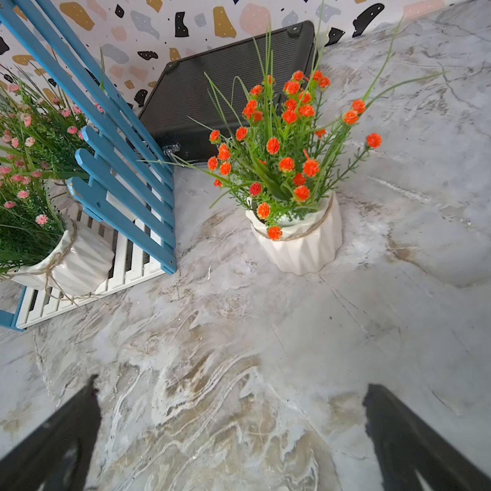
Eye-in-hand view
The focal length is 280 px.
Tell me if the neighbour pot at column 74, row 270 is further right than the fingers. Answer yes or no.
no
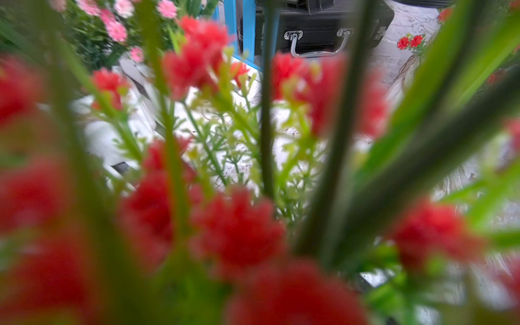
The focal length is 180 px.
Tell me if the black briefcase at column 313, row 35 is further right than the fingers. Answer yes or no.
yes
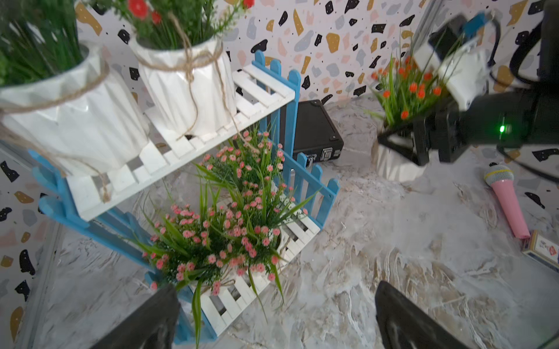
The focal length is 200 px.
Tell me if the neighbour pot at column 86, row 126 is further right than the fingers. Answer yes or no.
no
